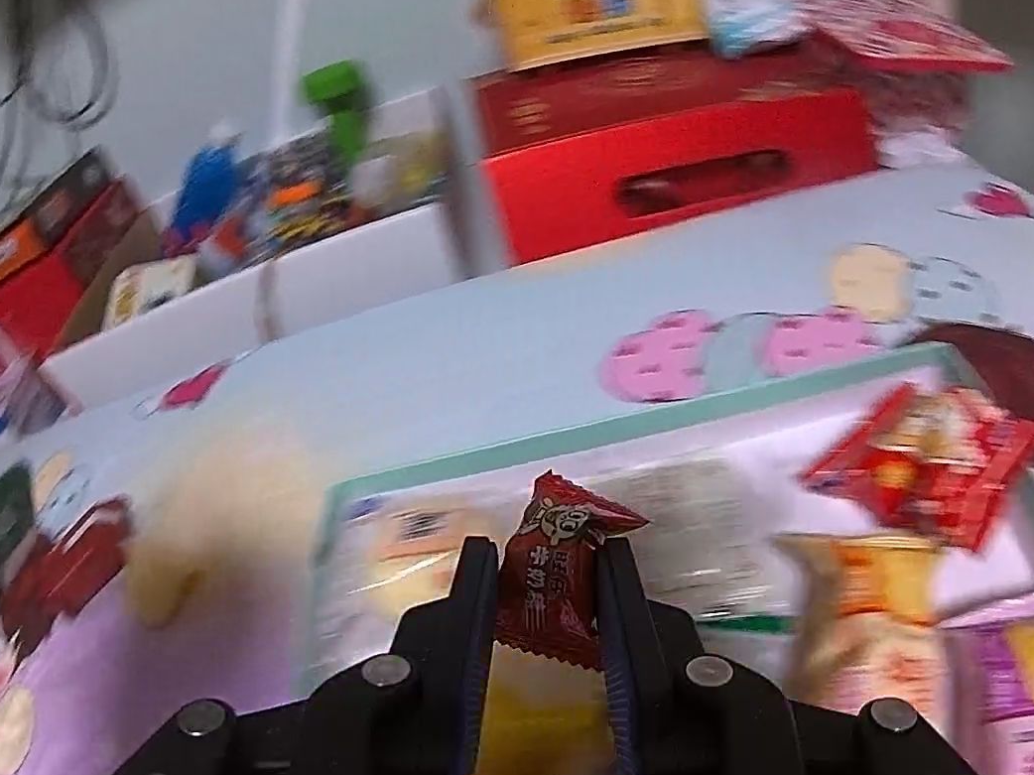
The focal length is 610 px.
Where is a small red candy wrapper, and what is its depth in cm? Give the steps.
Pixel: (549, 569)
Endpoints: (538, 656), (589, 491)
Span in pixels = √((589 - 538)² + (656 - 491)²) = 173 px
True span ≈ 3.8 cm
Distance = focal length × true span / span in pixels = 610 × 3.8 / 173 = 13.4 cm
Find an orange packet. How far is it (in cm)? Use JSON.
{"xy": [874, 587], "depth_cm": 16.0}
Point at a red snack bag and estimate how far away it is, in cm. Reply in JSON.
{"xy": [925, 477], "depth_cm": 18.3}
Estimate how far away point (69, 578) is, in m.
0.27
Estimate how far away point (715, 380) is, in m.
0.29
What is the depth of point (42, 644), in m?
0.26
